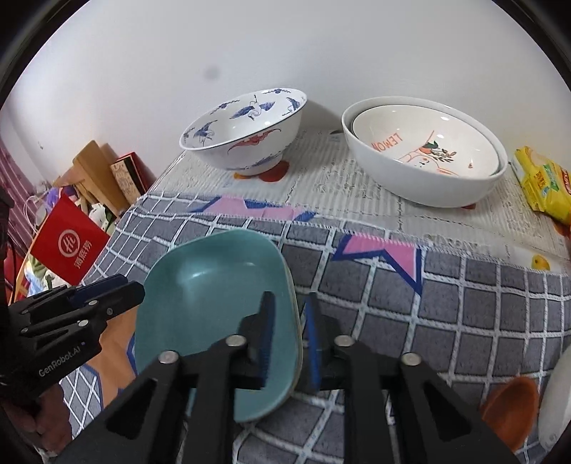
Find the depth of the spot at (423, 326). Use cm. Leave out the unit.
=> 13.6
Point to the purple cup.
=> Not in frame.
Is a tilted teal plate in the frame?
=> Yes.
